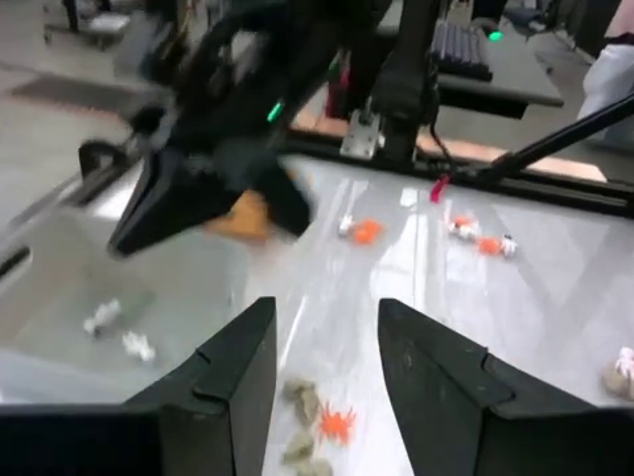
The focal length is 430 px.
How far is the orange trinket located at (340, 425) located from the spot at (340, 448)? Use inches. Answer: 0.7 inches
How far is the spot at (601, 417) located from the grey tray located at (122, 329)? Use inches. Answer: 15.0 inches
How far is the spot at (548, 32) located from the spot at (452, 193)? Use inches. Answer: 178.1 inches
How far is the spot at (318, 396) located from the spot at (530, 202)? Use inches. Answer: 18.3 inches
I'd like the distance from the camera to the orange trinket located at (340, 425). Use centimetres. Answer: The orange trinket located at (340, 425) sits about 32.4 centimetres away.
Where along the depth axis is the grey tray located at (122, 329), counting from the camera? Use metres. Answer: Maybe 0.363 metres.
